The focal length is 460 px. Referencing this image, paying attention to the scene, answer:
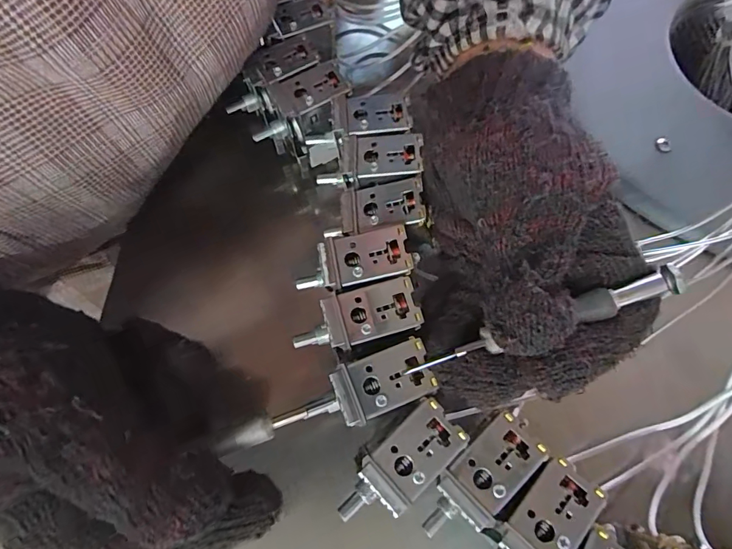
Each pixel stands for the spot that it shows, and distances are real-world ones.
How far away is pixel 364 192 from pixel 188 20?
97mm

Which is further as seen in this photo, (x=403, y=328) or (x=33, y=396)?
(x=403, y=328)

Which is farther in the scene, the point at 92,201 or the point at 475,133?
the point at 92,201

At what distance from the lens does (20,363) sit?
0.150m

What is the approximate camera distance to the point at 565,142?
0.161m

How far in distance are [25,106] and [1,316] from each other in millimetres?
75

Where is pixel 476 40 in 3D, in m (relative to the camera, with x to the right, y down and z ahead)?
(0.047, -0.099, 0.193)

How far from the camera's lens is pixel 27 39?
0.138 meters

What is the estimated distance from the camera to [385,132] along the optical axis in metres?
0.218

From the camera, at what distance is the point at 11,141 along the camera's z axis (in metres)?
0.165

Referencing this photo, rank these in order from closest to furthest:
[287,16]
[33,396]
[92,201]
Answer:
[33,396] → [92,201] → [287,16]

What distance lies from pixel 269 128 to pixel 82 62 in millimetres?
94

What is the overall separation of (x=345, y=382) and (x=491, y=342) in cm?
5.6

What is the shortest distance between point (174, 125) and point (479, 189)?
0.135 meters

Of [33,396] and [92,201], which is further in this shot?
[92,201]

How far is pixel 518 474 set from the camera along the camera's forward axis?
163 millimetres

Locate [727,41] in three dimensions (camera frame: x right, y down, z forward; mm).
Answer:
(222, -143, 280)

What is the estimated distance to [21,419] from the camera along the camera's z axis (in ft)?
0.463

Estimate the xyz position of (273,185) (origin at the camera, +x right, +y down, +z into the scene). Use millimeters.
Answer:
(-63, -60, 309)

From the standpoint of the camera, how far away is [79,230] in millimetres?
221

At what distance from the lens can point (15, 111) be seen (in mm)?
160

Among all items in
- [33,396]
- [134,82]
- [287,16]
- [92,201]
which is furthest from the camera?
[287,16]

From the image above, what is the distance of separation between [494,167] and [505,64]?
0.045 m
